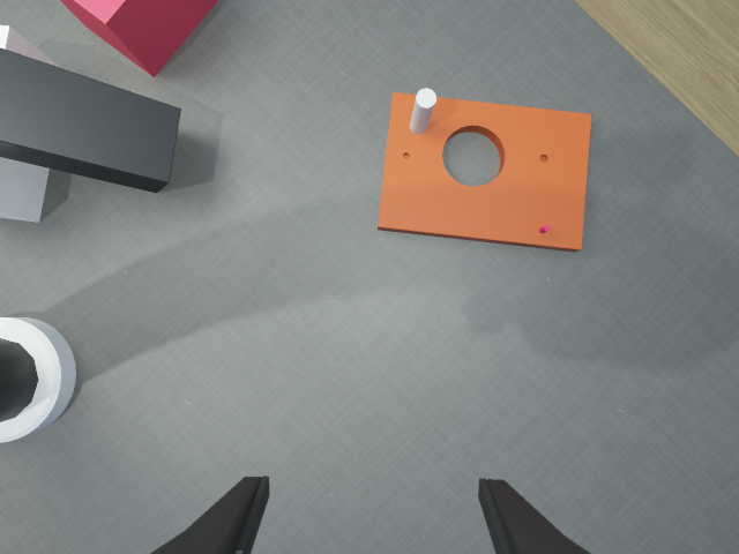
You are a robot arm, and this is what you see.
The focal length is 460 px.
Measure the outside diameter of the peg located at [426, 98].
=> 14 millimeters
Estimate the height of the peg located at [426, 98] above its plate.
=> 46 millimeters
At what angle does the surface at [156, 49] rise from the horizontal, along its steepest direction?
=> 90°
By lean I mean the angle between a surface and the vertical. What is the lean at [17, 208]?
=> 0°
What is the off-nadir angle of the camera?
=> 5°
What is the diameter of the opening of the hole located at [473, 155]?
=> 48 millimeters
